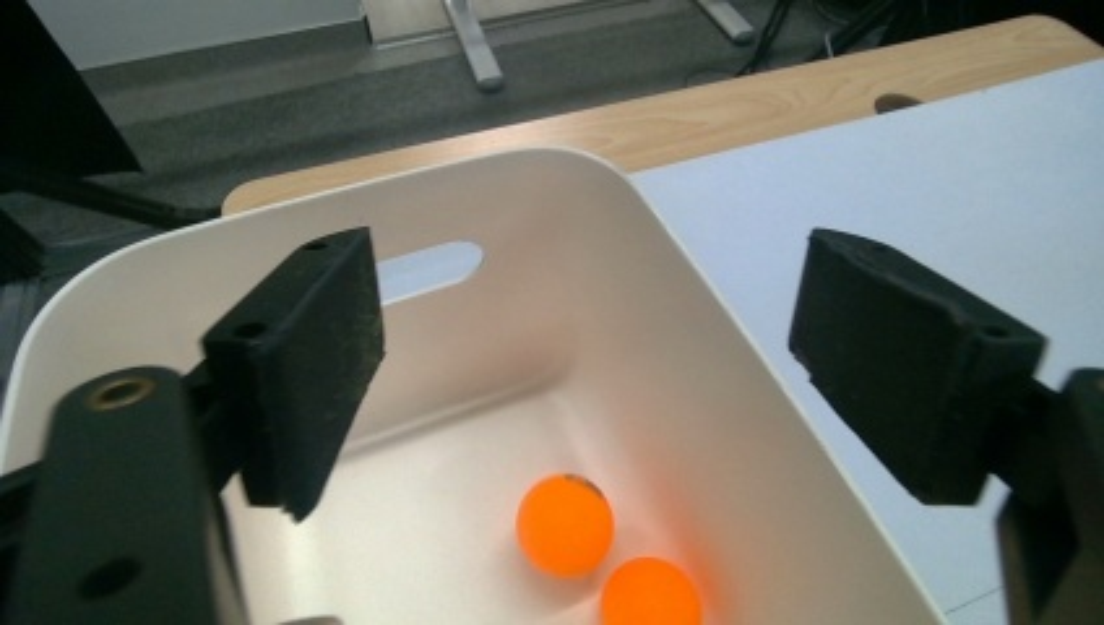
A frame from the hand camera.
Question: How wide is the orange ball at (566,514), so I know how far to open the claw? Tell me briefly.
Answer: 1.6 in, roughly.

Question: Do you think the orange ball at (566,514) or the white bin at (574,363) is closer to the camera? Tell me briefly.
Answer: The orange ball sits closer.

